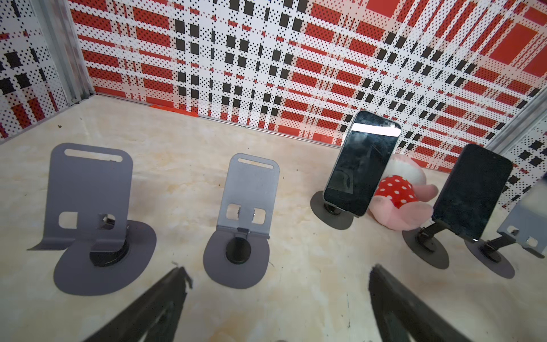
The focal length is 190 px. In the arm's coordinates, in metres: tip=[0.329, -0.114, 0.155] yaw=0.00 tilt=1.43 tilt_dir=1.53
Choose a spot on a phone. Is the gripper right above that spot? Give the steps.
Phone: pixel (362, 166)
Where the gripper would land: below the image
Gap right in the image ≈ 0.150 m
Gap up in the image ≈ 0.197 m
Image right, in the arm's axes = (cos(yaw), sin(yaw)) = (cos(0.00), sin(0.00)) = (1.000, 0.000)
Image up, in the arm's axes = (-sin(yaw), cos(yaw)) = (0.000, 1.000)
Move = gap right * image right + gap up * image up = 0.150 * (1.000, 0.000) + 0.197 * (0.000, 1.000) = (0.150, 0.197) m
Goal = tip + move = (0.329, -0.114) + (0.150, 0.197) = (0.479, 0.083) m
Length of the move = sqrt(0.150^2 + 0.197^2) = 0.248 m
Lined up (within 0.02 m)? 0.248 >= 0.02, so no
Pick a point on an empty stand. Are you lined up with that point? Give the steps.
Empty stand: pixel (89, 190)
Where the gripper would land: below the image
Gap right in the image ≈ -0.155 m
Gap up in the image ≈ 0.083 m
Image right, in the arm's axes = (cos(yaw), sin(yaw)) = (cos(0.00), sin(0.00)) = (1.000, 0.000)
Image up, in the arm's axes = (-sin(yaw), cos(yaw)) = (0.000, 1.000)
Move = gap right * image right + gap up * image up = -0.155 * (1.000, 0.000) + 0.083 * (0.000, 1.000) = (-0.155, 0.083) m
Goal = tip + move = (0.329, -0.114) + (-0.155, 0.083) = (0.174, -0.031) m
Length of the move = sqrt((-0.155)^2 + 0.083^2) = 0.176 m
Lined up (within 0.02 m)? 0.176 >= 0.02, so no
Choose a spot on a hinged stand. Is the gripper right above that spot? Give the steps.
Hinged stand: pixel (426, 245)
Where the gripper would land: below the image
Gap right in the image ≈ 0.318 m
Gap up in the image ≈ 0.158 m
Image right, in the arm's axes = (cos(yaw), sin(yaw)) = (cos(0.00), sin(0.00)) = (1.000, 0.000)
Image up, in the arm's axes = (-sin(yaw), cos(yaw)) = (0.000, 1.000)
Move = gap right * image right + gap up * image up = 0.318 * (1.000, 0.000) + 0.158 * (0.000, 1.000) = (0.318, 0.158) m
Goal = tip + move = (0.329, -0.114) + (0.318, 0.158) = (0.647, 0.044) m
Length of the move = sqrt(0.318^2 + 0.158^2) = 0.355 m
Lined up (within 0.02 m)? 0.355 >= 0.02, so no
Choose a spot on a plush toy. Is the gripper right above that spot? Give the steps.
Plush toy: pixel (396, 193)
Where the gripper would land: below the image
Gap right in the image ≈ 0.252 m
Gap up in the image ≈ 0.214 m
Image right, in the arm's axes = (cos(yaw), sin(yaw)) = (cos(0.00), sin(0.00)) = (1.000, 0.000)
Image up, in the arm's axes = (-sin(yaw), cos(yaw)) = (0.000, 1.000)
Move = gap right * image right + gap up * image up = 0.252 * (1.000, 0.000) + 0.214 * (0.000, 1.000) = (0.252, 0.214) m
Goal = tip + move = (0.329, -0.114) + (0.252, 0.214) = (0.581, 0.100) m
Length of the move = sqrt(0.252^2 + 0.214^2) = 0.331 m
Lined up (within 0.02 m)? 0.331 >= 0.02, so no
